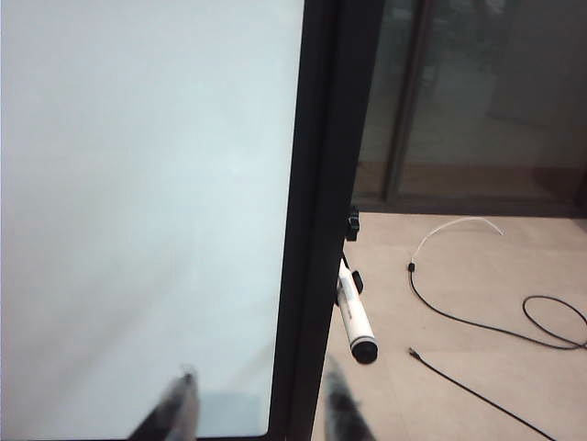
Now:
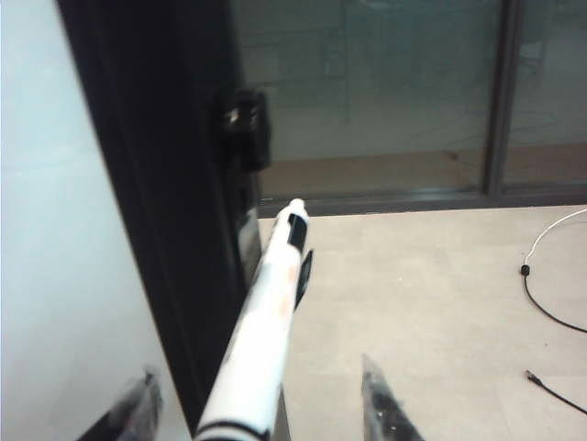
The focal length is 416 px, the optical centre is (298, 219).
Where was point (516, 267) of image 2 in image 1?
[405, 264]
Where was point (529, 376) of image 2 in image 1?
[411, 352]
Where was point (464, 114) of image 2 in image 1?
[373, 131]
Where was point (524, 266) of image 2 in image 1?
[410, 264]
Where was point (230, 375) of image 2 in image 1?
[356, 323]
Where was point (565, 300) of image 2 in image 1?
[439, 293]
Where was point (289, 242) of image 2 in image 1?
[345, 267]
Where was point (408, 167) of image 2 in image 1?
hidden
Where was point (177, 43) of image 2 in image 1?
[351, 200]
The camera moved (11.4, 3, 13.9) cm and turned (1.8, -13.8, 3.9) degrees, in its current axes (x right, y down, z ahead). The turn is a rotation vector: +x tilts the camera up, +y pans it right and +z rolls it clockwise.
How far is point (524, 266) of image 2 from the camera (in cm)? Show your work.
Match in image 1: (410, 264)
Lens distortion: small
Corrected for the turn = (410, 264) rotated by (-1.8, 13.8, -3.9) degrees = (532, 270)
Shift in x = 532 - 524 = 8 px, too small to triangulate
Depth ~ 146.9 cm
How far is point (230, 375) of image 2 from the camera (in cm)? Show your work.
Match in image 1: (356, 323)
Lens distortion: small
Corrected for the turn = (356, 323) rotated by (-1.8, 13.8, -3.9) degrees = (473, 337)
Shift in x = 473 - 230 = 243 px
Pixels from centre = 473 - 298 = 175 px
Depth = (focal length * move right - pixels from centre * move ahead) / shift = (416 * 11.4 - 175 * 13.9) / 243 = (4742.4 - 2432.5) / 243 = 2309.9 / 243 = 9.5 cm
